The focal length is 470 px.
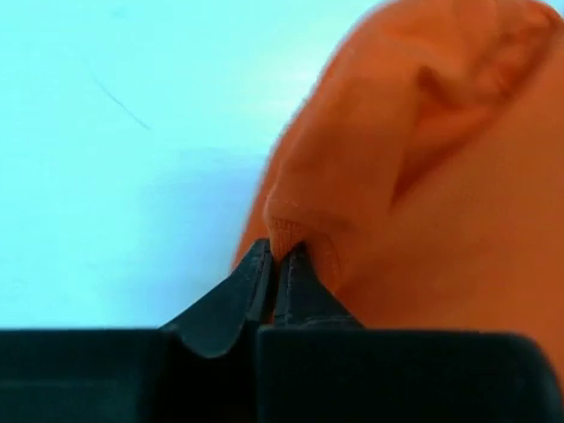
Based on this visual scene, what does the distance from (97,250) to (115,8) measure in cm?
9.9

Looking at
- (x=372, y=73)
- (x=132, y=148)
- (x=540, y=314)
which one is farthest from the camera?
(x=132, y=148)

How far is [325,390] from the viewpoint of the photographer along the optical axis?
32 millimetres

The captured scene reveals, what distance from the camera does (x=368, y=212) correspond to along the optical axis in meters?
0.152

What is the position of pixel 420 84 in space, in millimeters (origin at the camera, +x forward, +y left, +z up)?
(146, -44, 40)

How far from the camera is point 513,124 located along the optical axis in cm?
14.9

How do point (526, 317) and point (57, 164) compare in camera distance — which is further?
point (57, 164)

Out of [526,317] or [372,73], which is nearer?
[372,73]

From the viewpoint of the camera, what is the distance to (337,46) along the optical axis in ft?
0.565

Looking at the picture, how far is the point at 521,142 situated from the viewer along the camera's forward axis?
0.150 metres

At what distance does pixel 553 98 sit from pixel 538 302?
0.071 meters

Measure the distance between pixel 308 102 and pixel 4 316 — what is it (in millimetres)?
164

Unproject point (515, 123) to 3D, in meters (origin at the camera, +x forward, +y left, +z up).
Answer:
(0.149, -0.076, 0.029)

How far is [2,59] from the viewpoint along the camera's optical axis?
200 mm

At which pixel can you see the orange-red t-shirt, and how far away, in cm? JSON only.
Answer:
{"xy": [498, 219], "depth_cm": 15.8}

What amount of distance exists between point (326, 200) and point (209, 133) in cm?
6.6

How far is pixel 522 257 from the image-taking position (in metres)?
0.161

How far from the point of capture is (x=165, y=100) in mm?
189
